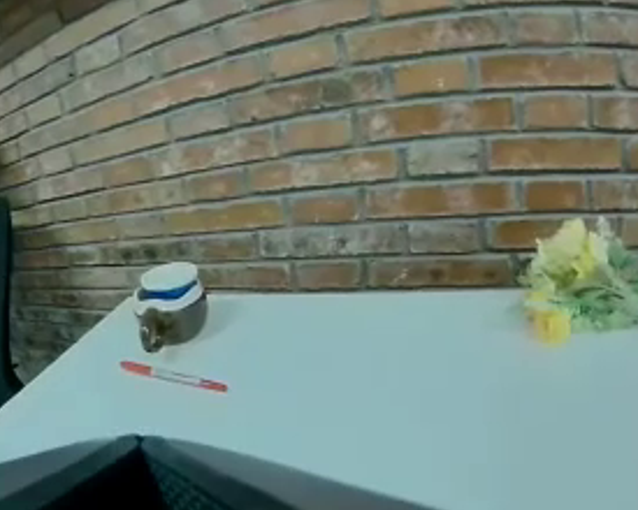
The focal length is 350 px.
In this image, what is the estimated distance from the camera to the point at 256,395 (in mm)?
336

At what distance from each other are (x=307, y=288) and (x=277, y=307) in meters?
0.157

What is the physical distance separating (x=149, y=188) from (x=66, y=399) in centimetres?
43.6

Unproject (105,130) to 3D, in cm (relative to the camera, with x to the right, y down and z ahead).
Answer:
(-39.2, -25.5, 57.7)

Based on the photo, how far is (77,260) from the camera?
693 mm

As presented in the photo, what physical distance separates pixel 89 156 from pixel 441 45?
2.144ft

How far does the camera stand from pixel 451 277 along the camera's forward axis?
62.4 cm

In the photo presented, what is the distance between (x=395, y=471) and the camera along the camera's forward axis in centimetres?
25.9

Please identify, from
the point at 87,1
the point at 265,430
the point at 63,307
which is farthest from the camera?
the point at 63,307

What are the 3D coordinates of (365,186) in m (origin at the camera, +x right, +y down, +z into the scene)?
(0.074, -0.105, 0.586)

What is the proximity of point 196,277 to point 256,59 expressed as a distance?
1.181 feet

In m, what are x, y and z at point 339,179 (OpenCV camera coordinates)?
(0.036, -0.118, 0.585)

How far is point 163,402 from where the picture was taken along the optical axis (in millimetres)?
317

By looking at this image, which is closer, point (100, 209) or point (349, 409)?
point (349, 409)

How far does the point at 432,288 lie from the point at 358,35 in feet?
1.330

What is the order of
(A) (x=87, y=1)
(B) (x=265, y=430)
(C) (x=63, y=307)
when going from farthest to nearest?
1. (C) (x=63, y=307)
2. (A) (x=87, y=1)
3. (B) (x=265, y=430)

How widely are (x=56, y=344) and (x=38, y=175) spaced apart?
0.527 meters

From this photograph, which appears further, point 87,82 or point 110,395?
point 87,82

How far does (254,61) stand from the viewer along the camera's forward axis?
1.728ft

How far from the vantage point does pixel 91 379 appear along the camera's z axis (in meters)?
0.341

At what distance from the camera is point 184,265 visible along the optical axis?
1.436ft

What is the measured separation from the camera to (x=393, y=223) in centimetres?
60.2
